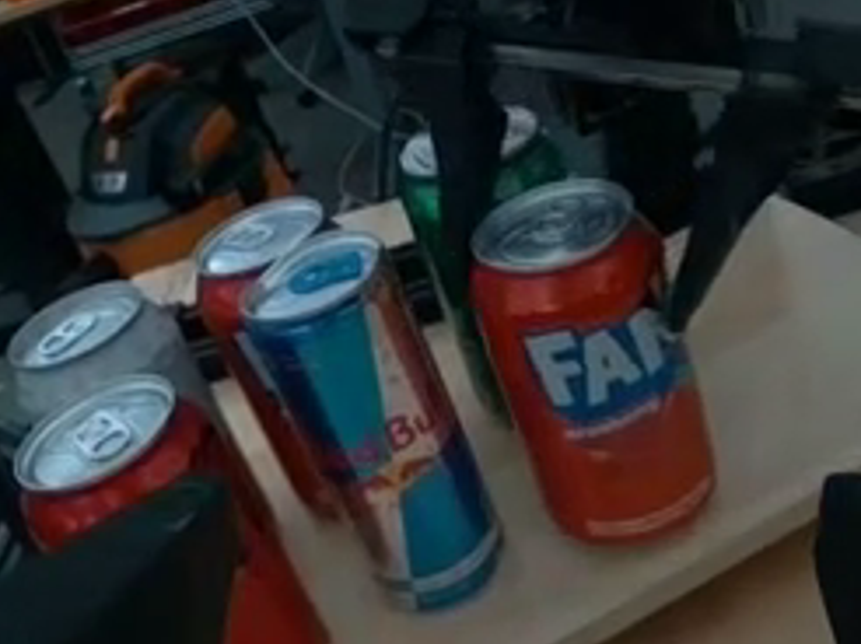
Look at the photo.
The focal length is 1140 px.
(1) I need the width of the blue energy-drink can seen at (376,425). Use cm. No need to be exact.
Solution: 5cm
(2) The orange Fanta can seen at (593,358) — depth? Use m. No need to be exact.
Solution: 0.36m
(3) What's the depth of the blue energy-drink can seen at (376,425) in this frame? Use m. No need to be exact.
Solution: 0.37m
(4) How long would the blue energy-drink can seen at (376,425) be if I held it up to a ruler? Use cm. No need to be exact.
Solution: 14cm
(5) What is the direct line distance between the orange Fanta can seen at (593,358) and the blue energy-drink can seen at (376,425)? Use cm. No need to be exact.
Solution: 7cm
